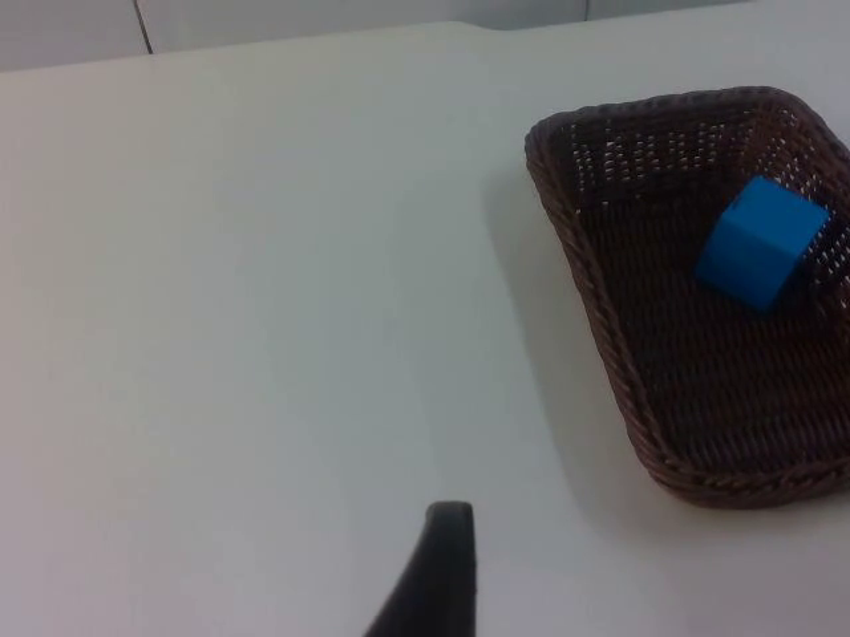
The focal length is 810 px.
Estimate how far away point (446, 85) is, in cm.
68.1
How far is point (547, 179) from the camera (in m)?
0.499
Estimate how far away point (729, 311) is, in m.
0.506
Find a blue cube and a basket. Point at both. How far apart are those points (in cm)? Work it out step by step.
Blue cube: pixel (760, 242), depth ≈ 46.8 cm
Basket: pixel (585, 266), depth ≈ 45.5 cm
Gap in the image plane ≈ 10.3 cm
Depth gap = 46.8 - 45.5 = 1.3 cm
Distance = √(gap in the image plane² + depth gap²) = √(10.3² + 1.3²) = 10.4 cm
